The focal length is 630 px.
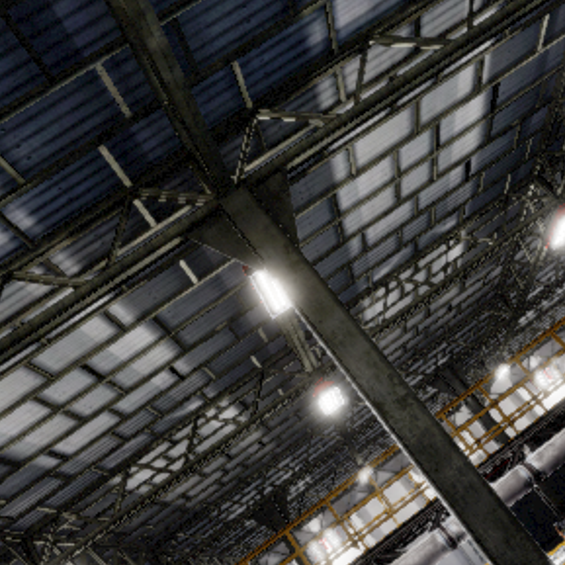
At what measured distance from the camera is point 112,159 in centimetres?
793

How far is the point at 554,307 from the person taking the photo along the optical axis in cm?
2966

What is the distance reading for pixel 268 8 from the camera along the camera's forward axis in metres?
7.68

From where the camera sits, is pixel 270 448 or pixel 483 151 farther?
pixel 270 448

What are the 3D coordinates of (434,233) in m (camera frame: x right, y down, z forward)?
(3.83, -1.17, 15.36)

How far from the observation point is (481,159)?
45.3 ft

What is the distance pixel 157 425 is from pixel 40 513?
3.26m

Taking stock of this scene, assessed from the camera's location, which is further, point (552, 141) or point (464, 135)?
point (552, 141)

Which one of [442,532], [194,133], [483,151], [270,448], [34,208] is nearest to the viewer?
[194,133]

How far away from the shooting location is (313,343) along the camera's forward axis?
52.8 feet

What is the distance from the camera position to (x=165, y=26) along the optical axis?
7093mm

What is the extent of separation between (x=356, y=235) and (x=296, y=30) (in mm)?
5472

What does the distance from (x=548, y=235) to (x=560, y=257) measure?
7.92 meters

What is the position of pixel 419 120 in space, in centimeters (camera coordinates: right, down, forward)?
(246, -284, 1110)

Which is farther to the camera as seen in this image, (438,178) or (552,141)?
(552,141)

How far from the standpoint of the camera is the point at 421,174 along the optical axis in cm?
1277

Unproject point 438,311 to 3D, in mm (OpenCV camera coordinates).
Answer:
(5221, 1017, 20259)

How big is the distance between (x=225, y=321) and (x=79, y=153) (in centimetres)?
569

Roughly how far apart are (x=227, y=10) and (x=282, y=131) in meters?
2.30

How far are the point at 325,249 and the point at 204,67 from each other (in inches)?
223

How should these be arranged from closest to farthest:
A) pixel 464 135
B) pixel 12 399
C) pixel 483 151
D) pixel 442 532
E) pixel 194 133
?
1. pixel 194 133
2. pixel 12 399
3. pixel 442 532
4. pixel 464 135
5. pixel 483 151

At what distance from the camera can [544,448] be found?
38.1 feet

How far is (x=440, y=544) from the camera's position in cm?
1118
